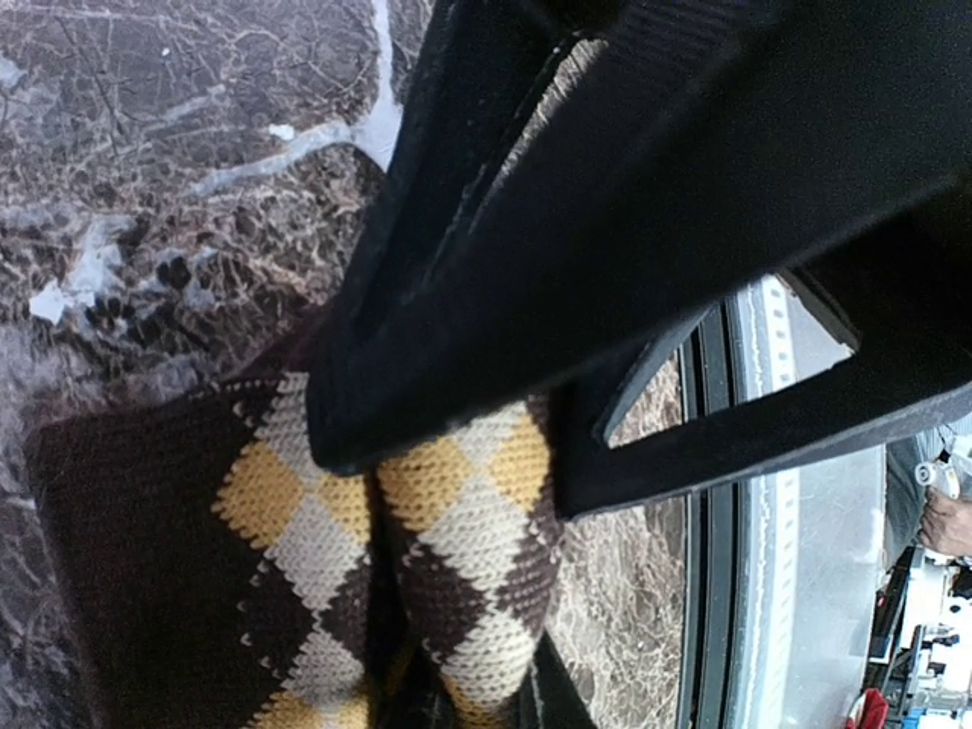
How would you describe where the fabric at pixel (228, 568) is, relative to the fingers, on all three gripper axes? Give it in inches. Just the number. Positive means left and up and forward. [1.5, 1.2, -0.5]
